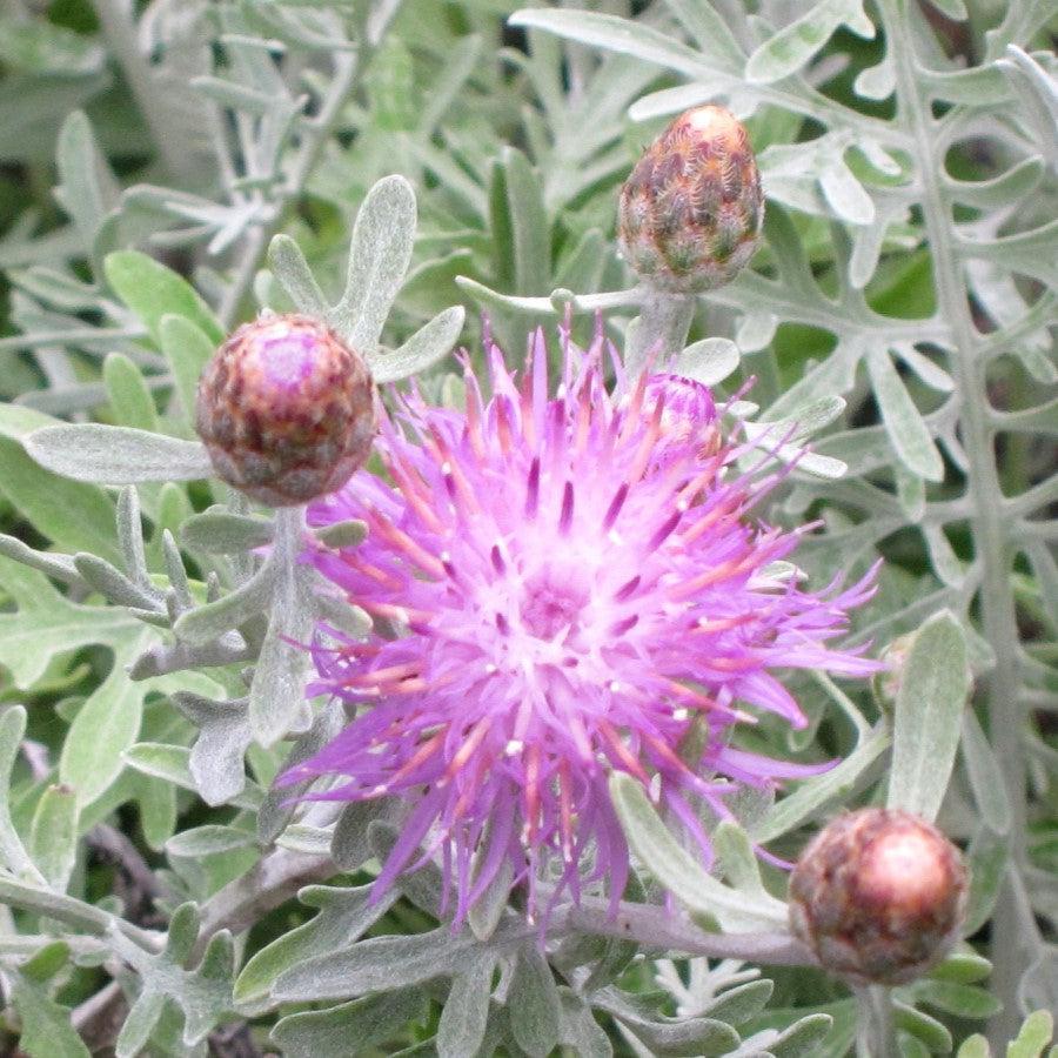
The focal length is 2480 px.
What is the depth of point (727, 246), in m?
0.219
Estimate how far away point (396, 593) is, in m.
0.190
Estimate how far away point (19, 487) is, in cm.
25.4
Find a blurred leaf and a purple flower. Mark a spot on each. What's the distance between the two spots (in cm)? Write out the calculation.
Blurred leaf: at (928, 716), depth ≈ 19.0 cm
Purple flower: at (562, 624), depth ≈ 19.1 cm
Difference across the image ≈ 2.9 cm
Depth difference = 19.1 − 19.0 = 0.1 cm
Straight-line distance = √(difference across the image² + depth difference²) = √(2.9² + 0.1²) = 2.9 cm
